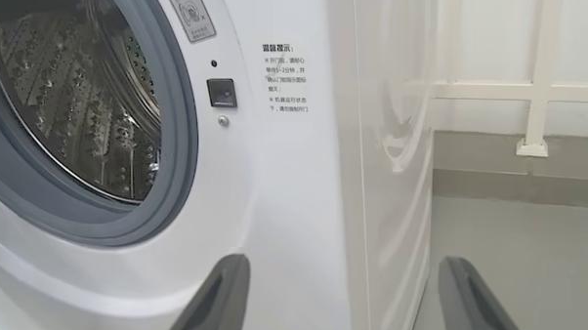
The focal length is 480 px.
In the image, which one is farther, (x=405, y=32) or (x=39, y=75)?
(x=39, y=75)

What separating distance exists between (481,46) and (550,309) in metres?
0.592

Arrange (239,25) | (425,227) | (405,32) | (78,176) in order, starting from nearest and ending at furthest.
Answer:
1. (239,25)
2. (405,32)
3. (78,176)
4. (425,227)

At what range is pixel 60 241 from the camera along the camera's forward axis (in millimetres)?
528

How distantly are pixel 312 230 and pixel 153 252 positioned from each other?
192mm

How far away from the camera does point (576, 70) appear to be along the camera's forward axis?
1003 millimetres

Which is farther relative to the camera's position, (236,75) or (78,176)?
(78,176)

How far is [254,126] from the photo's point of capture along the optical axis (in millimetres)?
352

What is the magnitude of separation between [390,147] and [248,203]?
6.04 inches

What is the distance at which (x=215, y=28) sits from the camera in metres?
0.343

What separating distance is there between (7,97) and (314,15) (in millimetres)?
427

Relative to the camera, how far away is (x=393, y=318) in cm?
53.8

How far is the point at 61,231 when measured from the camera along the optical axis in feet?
1.696

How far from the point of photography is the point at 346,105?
33.0 cm

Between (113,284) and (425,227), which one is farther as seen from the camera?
(425,227)

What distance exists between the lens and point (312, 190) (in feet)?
1.139

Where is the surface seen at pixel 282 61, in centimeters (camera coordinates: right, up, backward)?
(-0.7, 6.6, -31.4)

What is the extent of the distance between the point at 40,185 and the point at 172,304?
0.201 metres

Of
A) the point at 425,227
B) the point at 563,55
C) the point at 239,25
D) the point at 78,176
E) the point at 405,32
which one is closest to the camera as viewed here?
the point at 239,25

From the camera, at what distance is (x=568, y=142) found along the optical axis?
1.110m

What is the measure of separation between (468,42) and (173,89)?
86.1 centimetres

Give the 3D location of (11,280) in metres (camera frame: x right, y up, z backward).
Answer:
(-0.324, -0.133, -0.566)

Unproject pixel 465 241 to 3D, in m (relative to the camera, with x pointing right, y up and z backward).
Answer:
(0.332, -0.149, -0.909)
